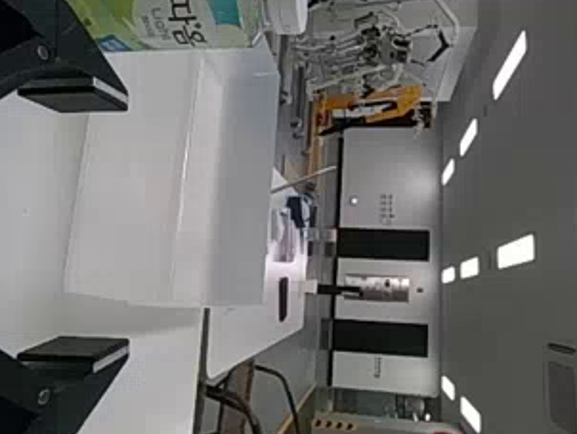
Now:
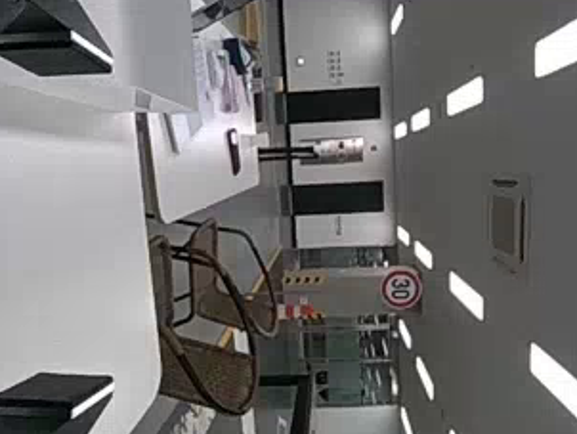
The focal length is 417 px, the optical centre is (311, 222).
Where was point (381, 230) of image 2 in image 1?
[423, 378]
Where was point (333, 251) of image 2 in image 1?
[369, 395]
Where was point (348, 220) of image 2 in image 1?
[388, 363]
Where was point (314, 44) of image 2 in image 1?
[368, 187]
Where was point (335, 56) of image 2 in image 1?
[387, 199]
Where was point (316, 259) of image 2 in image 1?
[350, 401]
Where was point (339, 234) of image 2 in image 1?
[377, 376]
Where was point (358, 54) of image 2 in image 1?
[409, 199]
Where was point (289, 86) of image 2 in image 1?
[341, 222]
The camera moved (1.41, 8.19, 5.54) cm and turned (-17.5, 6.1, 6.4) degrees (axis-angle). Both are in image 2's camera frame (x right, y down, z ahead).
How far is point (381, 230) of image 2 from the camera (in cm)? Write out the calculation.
Same point in image 1: (423, 378)
Lens distortion: small
Corrected for the turn = (423, 378) rotated by (17.5, -6.1, -6.4) degrees = (380, 232)
Disparity in y = 232 - 230 = 2 px, too small to triangulate
Depth by eye ≈ 861.1 cm
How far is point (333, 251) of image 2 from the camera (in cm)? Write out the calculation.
Same point in image 1: (369, 395)
Lens distortion: small
Corrected for the turn = (369, 395) rotated by (17.5, -6.1, -6.4) degrees = (332, 253)
Disparity in y = 253 - 251 = 2 px, too small to triangulate
Depth by eye ≈ 858.8 cm
